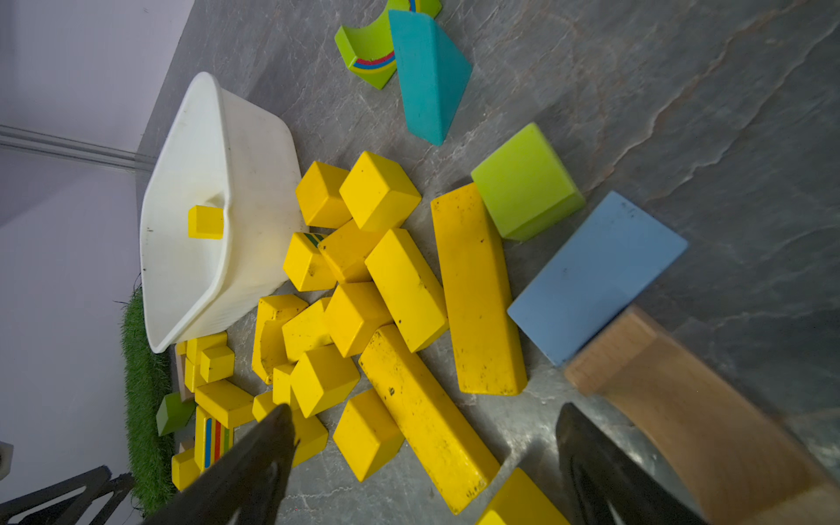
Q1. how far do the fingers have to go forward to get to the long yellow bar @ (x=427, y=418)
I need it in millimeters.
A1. 40 millimeters.

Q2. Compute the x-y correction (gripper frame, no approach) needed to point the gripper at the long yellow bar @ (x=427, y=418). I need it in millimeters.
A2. Right: 2 millimeters / down: 52 millimeters.

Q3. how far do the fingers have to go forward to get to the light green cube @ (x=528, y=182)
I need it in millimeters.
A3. 47 millimeters.

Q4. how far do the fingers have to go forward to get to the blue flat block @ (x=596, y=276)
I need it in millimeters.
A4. 32 millimeters.

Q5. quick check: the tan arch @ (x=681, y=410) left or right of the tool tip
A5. Right.

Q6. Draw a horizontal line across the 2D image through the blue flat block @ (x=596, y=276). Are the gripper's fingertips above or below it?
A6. Below.

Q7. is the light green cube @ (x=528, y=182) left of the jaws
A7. No.

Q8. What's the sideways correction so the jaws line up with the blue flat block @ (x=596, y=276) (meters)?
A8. Right: 0.063 meters.

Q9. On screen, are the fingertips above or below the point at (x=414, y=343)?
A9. Below.

